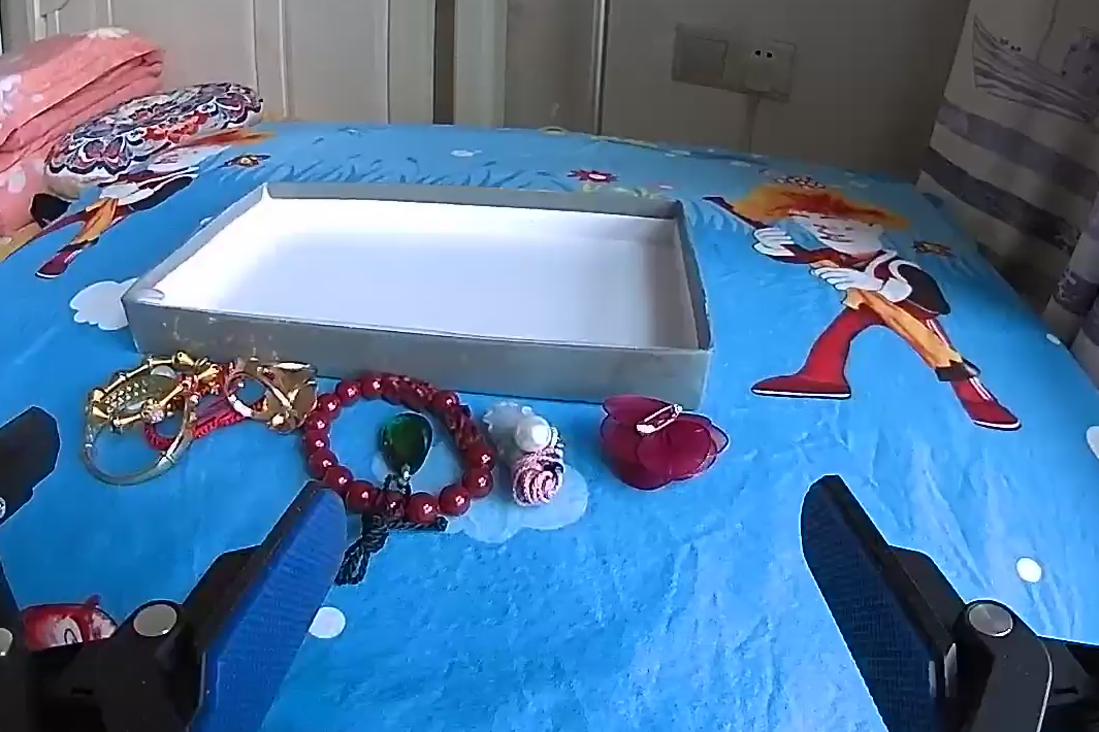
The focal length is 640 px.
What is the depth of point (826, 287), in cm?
39.1
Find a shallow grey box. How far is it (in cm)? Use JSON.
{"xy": [407, 354], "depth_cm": 27.0}
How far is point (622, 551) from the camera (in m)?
0.21
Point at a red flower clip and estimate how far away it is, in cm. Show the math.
Pixel: (665, 441)
Endpoints: (598, 426), (711, 466)
Apparent size = √((711 − 598)² + (466 − 426)²) = 120 px
Real size ≈ 4.6 cm
Distance = focal length × real size / apparent size = 640 × 4.6 / 120 = 24.5 cm
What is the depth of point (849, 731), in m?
0.15
